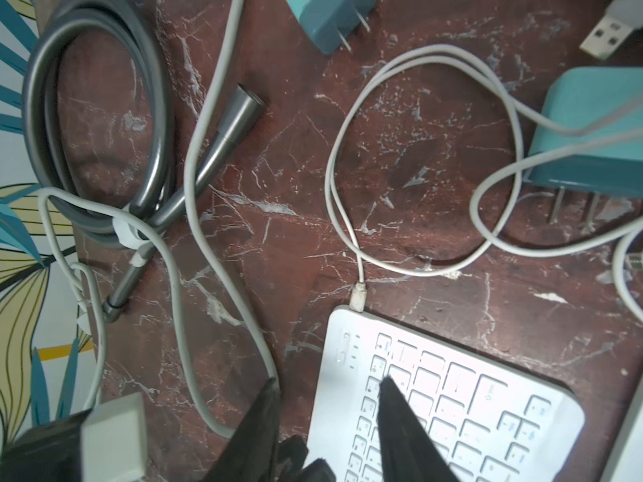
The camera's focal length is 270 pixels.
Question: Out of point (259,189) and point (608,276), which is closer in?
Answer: Point (608,276)

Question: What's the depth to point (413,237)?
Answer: ~16.9 centimeters

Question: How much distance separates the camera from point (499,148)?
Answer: ~14.3 centimeters

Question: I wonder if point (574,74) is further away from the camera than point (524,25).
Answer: No

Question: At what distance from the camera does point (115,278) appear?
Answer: ~31.6 centimeters

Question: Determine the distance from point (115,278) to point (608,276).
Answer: ~42.2 centimeters

